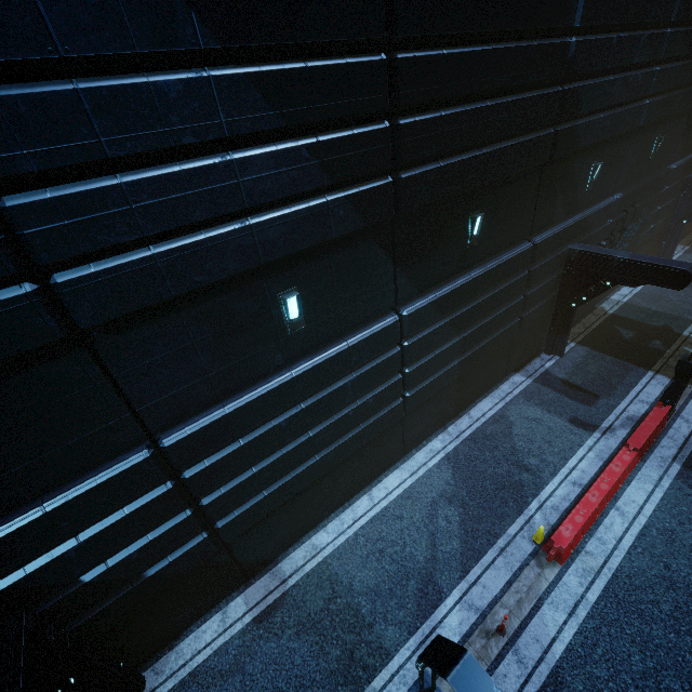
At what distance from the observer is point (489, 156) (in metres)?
8.24

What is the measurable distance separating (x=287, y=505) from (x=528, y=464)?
7.85 m

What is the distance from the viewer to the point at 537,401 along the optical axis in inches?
530

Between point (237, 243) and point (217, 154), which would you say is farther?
point (237, 243)

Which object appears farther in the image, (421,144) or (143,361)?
(421,144)

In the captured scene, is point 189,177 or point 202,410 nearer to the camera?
point 189,177

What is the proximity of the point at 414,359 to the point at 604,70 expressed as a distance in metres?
9.83

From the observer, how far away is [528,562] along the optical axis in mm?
9086

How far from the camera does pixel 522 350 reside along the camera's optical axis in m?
14.8

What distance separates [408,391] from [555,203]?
798 cm

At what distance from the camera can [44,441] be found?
5160mm

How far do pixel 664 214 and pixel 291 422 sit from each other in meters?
22.8

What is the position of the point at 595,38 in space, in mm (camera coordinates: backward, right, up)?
(-8891, 6404, 7904)

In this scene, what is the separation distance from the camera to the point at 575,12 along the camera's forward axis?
8062 mm

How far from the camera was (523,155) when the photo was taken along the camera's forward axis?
9.04m

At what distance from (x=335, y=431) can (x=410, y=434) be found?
3834 millimetres

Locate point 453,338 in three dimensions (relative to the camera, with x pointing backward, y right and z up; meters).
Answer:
(-10.72, 3.33, 0.22)

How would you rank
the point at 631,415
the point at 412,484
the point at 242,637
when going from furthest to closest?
the point at 631,415 > the point at 412,484 > the point at 242,637

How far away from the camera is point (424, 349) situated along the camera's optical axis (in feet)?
32.3

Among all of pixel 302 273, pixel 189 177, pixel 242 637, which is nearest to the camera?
pixel 189 177

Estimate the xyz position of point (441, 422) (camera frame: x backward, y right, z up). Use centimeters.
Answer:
(-1282, 355, -282)

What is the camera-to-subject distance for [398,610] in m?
8.59

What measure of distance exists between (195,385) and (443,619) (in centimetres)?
803
